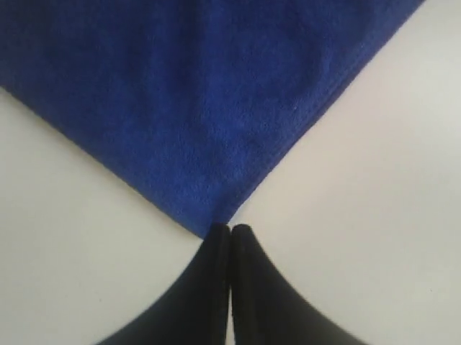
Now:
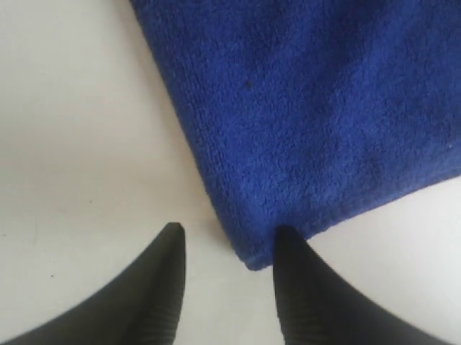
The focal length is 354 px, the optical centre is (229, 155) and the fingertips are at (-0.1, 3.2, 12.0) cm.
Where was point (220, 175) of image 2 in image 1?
[161, 197]
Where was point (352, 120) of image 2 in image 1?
[223, 126]
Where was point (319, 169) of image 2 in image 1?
[221, 163]
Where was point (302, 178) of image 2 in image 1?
[215, 173]
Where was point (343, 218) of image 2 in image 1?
[255, 183]
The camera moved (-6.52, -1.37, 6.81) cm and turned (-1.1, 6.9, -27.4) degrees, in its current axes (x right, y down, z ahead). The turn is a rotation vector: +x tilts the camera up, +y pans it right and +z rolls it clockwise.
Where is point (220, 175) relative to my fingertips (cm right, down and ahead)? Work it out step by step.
Match in image 1: (161, 197)
Lens distortion: small
Corrected for the turn = (161, 197) rotated by (1.1, -6.9, 27.4) degrees = (107, 144)
Parallax in x = 107 - 220 = -113 px
Pixels from centre = 107 - 229 = -122 px
Depth = (focal length × move right - pixels from centre × move ahead) / parallax = (354 × (-6.52) - (-122) × 6.81) / (-113) = (-2308.08 - (-830.82)) / (-113) = -1477.26 / (-113) = 13.1 cm
Right of the camera = (x - centre x) × depth / focal length = (220 - 229) × 13.1 / 354 = -0.3 cm
Down from the camera = (y - centre y) × depth / focal length = (175 - 155) × 13.1 / 354 = 0.7 cm
From the fingertips = (right, down, depth) - fingertips = (-0.3, 0.7, 13.1) - (-0.1, 3.2, 12.0) = (-0.2, -2.5, 1.1) cm
If I closed now, would that point be between the fingertips? no
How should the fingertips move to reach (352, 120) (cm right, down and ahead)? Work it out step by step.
Match in image 1: (223, 126)
Lens distortion: small
Corrected for the turn = (223, 126) rotated by (1.1, -6.9, 27.4) degrees = (197, 110)
Parallax in x = 197 - 352 = -155 px
Pixels from centre = 197 - 229 = -32 px
Depth = (focal length × move right - pixels from centre × move ahead) / parallax = (354 × (-6.52) - (-32) × 6.81) / (-155) = (-2308.08 - (-217.92)) / (-155) = -2090.16 / (-155) = 13.5 cm
Right of the camera = (x - centre x) × depth / focal length = (352 - 229) × 13.5 / 354 = 4.7 cm
Down from the camera = (y - centre y) × depth / focal length = (120 - 155) × 13.5 / 354 = -1.3 cm
From the fingertips = (right, down, depth) - fingertips = (4.7, -1.3, 13.5) - (-0.1, 3.2, 12.0) = (4.8, -4.5, 1.5) cm
If I closed now, would that point be between the fingertips? no
